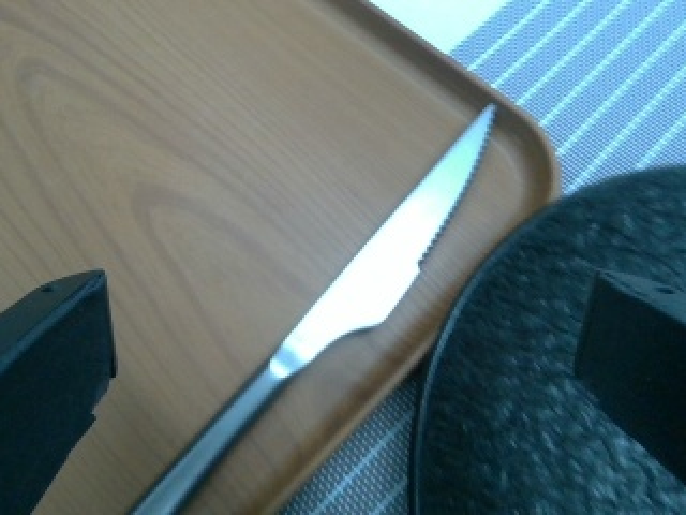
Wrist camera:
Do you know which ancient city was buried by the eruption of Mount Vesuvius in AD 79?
Pompeii
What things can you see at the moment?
I can see a serrated metal knife on a brown wood-grain tray, a dark textured round object like a plate, a striped woven mat, and my gripper's fingers.
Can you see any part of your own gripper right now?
Yes, at both sides.
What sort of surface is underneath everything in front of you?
It looks like a grey-blue woven mat with pale stripes.
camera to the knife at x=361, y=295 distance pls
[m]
0.164
